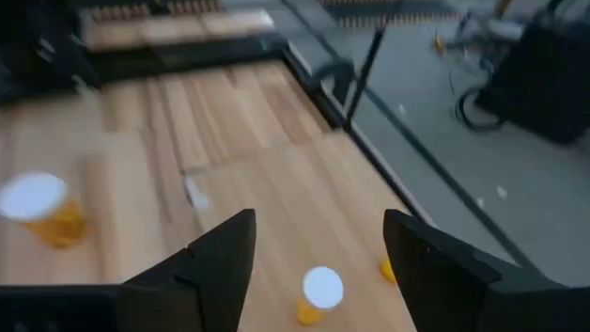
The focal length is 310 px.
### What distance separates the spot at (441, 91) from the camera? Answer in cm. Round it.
203

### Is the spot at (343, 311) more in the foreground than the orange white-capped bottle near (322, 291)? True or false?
false

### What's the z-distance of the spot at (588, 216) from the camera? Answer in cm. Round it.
146

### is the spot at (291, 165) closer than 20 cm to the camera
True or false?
false

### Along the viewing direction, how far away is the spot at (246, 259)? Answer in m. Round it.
0.09

